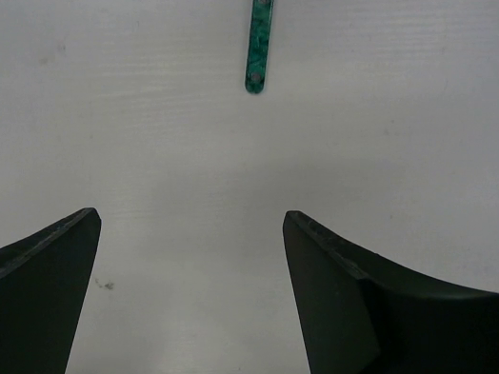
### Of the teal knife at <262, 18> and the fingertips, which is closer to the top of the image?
The teal knife at <262, 18>.

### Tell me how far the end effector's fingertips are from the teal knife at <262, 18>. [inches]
Around 5.7 inches.

